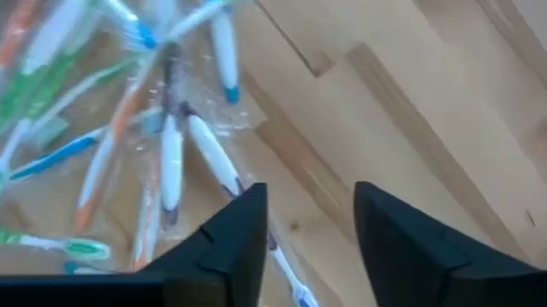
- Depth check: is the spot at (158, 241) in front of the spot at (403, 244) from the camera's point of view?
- No.
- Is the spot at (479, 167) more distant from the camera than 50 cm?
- No.
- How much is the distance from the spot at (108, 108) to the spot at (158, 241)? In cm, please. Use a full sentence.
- A string stretched from the spot at (108, 108) to the spot at (158, 241) would measure 9.9 cm.
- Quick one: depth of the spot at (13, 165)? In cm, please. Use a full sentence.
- As far as I can tell, the spot at (13, 165) is 24.8 cm from the camera.
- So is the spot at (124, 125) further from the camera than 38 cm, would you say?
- No.
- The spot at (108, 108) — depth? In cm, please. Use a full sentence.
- The range from the camera to the spot at (108, 108) is 24.4 cm.
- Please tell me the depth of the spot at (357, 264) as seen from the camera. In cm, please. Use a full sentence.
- The estimated depth of the spot at (357, 264) from the camera is 26.6 cm.
